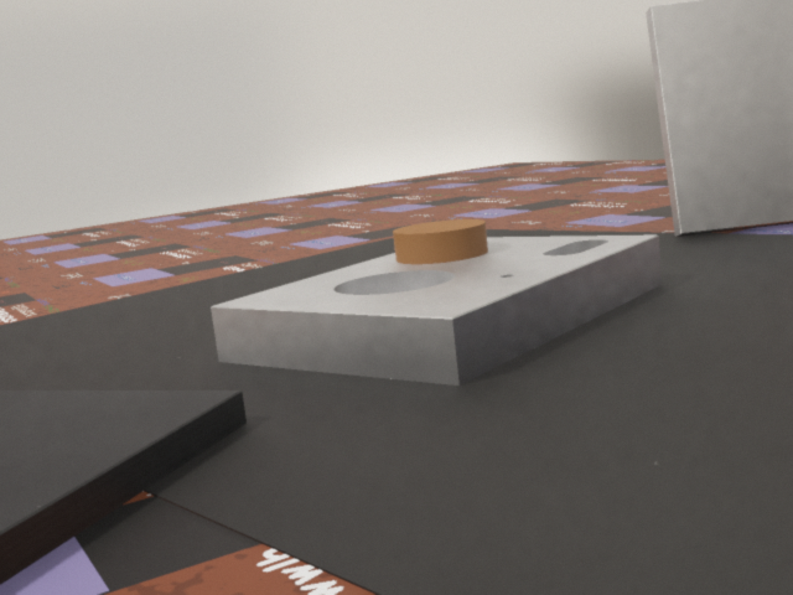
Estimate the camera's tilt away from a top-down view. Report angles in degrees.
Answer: Approx. 79 deg.
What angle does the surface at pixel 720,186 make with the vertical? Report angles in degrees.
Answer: Approx. 15 deg.
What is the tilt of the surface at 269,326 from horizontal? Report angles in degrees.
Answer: Approx. 90 deg.
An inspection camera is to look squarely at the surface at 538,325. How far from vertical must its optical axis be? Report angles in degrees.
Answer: Approx. 90 deg.
